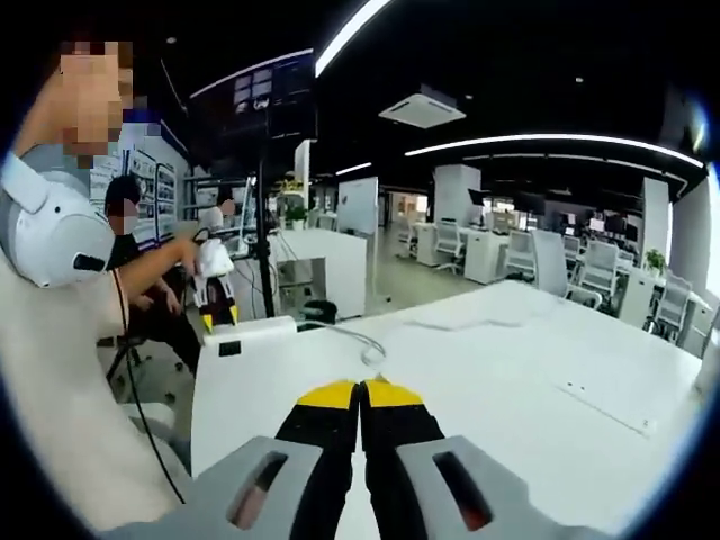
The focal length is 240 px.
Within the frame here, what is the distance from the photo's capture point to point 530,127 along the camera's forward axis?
95.76 inches

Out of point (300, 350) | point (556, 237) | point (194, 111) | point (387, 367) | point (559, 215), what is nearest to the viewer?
point (387, 367)

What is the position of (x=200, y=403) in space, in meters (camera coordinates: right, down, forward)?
(-0.248, 0.204, 0.267)

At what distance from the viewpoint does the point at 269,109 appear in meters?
0.612

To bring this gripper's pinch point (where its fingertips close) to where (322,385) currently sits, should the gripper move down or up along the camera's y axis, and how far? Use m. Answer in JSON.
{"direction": "down", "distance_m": 0.128}

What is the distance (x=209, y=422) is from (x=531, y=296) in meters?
1.014

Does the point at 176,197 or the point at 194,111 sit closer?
the point at 194,111

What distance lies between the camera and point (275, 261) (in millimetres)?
1798

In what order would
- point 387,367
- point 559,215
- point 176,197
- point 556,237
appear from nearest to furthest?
point 387,367, point 556,237, point 176,197, point 559,215

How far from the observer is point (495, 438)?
0.223m

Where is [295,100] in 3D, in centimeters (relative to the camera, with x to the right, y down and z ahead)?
(-20.6, -55.5, 59.4)

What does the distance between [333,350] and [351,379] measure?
9.7 cm

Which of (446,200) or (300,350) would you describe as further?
(446,200)

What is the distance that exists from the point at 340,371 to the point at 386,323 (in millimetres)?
214

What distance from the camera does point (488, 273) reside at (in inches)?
125.96

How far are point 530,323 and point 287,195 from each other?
3.269m

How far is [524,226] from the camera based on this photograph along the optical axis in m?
3.339

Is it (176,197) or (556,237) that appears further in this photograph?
(176,197)

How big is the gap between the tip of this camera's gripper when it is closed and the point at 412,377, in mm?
286

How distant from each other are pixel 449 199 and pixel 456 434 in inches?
208.59

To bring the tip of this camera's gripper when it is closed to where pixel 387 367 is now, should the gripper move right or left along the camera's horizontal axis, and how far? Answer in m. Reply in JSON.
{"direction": "right", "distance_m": 0.039}

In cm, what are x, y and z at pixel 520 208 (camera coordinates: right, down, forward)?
(276.0, -110.8, 328.2)

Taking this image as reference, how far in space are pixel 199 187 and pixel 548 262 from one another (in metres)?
5.805

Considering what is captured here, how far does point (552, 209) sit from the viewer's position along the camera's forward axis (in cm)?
359.9

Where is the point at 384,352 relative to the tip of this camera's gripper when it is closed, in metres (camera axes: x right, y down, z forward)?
(0.037, 0.101, 0.319)

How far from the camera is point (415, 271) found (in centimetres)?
388.8

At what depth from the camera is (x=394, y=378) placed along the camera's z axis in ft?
1.217
